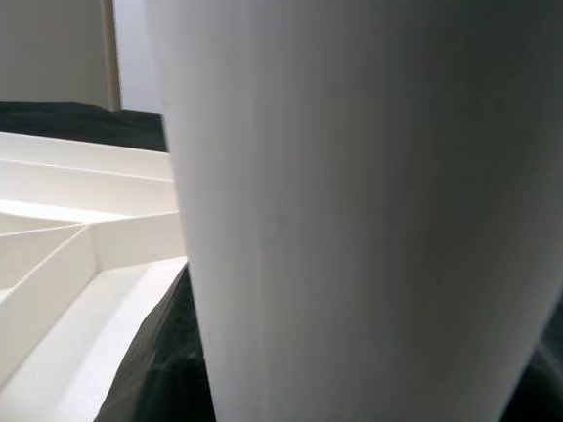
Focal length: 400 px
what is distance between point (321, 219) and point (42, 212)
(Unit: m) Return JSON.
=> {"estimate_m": 0.290}
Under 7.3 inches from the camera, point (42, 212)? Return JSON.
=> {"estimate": false}
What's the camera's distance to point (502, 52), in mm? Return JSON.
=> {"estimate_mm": 39}
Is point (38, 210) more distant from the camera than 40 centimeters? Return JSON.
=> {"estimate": false}
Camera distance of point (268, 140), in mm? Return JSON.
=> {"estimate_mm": 46}
